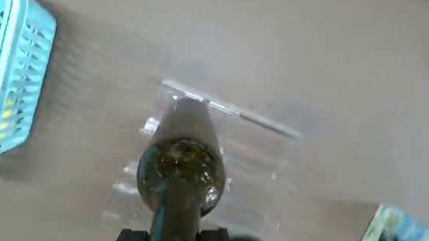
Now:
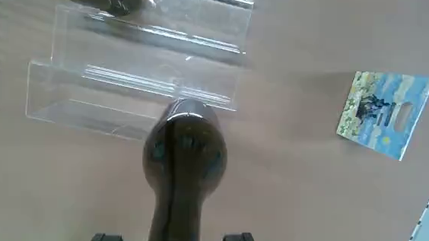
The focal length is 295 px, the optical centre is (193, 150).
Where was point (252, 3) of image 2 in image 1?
[300, 137]
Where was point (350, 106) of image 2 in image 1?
[371, 233]
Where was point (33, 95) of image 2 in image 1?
[89, 182]
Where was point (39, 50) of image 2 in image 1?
[104, 145]
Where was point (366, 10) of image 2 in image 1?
[394, 157]
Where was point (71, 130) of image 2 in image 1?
[117, 217]
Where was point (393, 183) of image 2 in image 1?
out of view
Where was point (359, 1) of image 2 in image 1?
[390, 149]
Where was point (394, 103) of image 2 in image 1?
out of view
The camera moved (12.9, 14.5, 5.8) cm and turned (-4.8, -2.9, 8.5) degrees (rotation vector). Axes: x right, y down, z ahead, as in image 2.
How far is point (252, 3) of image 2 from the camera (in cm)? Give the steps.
Match in image 1: (300, 137)
Lens distortion: small
With the camera's turn undone = (300, 137) rotated by (4.8, 2.9, -8.5) degrees = (313, 94)
Parallax in y = 94 - 3 = 91 px
Pixels from centre = 94 - 150 = -56 px
Depth = (focal length · move down - pixels from centre · move ahead) / parallax = (295 · 14.5 - (-56) · 5.8) / 91 = (4277.5 - (-324.8)) / 91 = 4602.3 / 91 = 50.6 cm
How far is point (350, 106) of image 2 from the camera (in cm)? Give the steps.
Match in image 1: (371, 233)
Lens distortion: small
With the camera's turn undone = (371, 233) rotated by (4.8, 2.9, -8.5) degrees = (398, 181)
Parallax in y = 181 - 106 = 75 px
Pixels from centre = 181 - 150 = 31 px
Depth = (focal length · move down - pixels from centre · move ahead) / parallax = (295 · 14.5 - 31 · 5.8) / 75 = (4277.5 - 179.8) / 75 = 4097.7 / 75 = 54.6 cm
